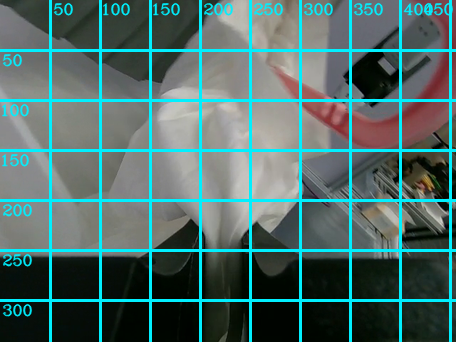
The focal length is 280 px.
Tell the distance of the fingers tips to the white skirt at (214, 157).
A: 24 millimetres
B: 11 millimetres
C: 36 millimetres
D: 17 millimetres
C
